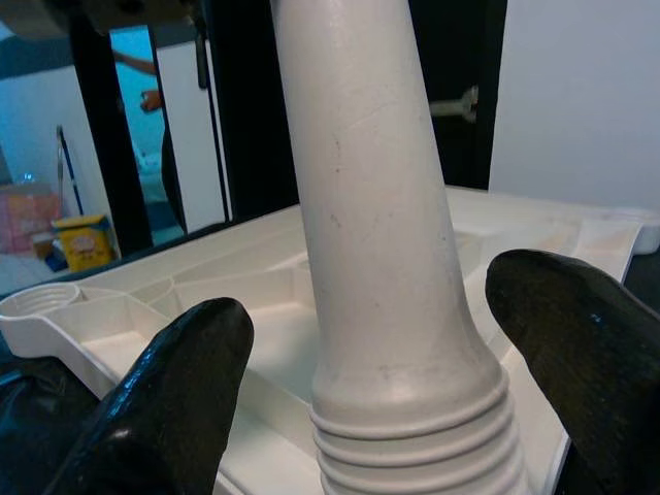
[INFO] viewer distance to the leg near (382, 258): 0.10 meters
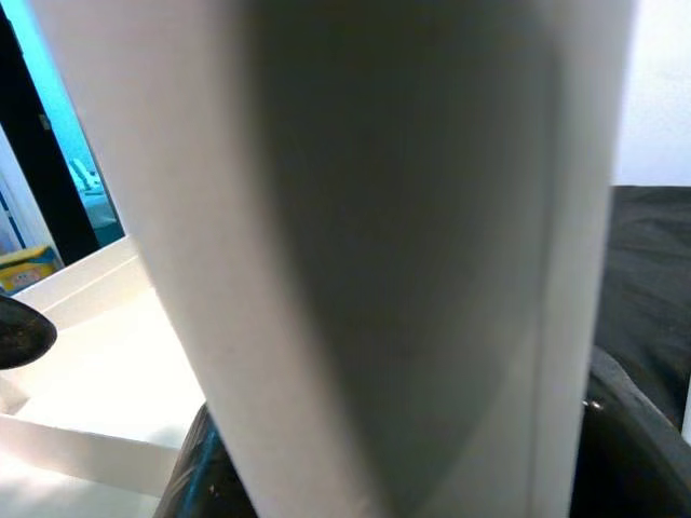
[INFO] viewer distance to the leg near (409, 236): 0.05 meters
